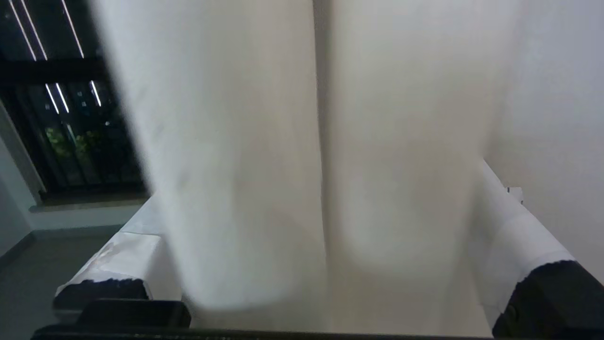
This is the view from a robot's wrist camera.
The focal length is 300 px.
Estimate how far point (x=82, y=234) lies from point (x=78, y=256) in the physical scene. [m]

I'd say 0.240m.

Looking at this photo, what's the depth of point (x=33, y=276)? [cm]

About 183.7cm from the camera.

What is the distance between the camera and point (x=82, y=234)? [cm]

214.5cm or so.

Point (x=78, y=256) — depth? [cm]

Its depth is about 195.5cm.

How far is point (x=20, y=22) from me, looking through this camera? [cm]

The depth is 169.1cm.

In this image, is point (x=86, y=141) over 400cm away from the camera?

No.

